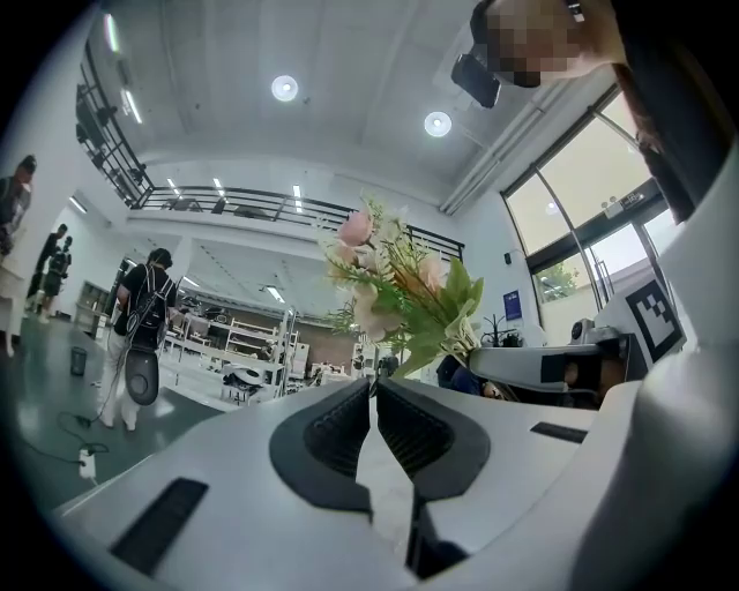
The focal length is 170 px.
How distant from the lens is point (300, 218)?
9.404 ft

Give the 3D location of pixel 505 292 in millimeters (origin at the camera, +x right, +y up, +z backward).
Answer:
(2195, 27, -2477)

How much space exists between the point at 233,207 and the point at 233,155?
176.9 centimetres

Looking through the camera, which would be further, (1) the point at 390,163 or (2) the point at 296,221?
(1) the point at 390,163

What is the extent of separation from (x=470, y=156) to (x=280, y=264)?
4.912 metres

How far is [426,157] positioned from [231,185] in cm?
562.2

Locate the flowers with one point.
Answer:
(398, 287)

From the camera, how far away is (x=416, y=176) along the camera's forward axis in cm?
388.4

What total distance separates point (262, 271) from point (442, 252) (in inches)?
153.09

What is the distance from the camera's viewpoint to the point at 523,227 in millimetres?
2499

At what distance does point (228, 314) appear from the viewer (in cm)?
218.3

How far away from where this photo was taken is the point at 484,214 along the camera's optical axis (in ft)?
10.331

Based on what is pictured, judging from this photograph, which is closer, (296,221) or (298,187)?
(296,221)

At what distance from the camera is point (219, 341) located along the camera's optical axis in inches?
235.65

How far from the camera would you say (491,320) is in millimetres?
2657

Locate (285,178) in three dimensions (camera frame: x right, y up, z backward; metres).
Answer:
(-2.393, 3.228, -4.039)

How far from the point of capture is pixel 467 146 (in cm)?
298.9
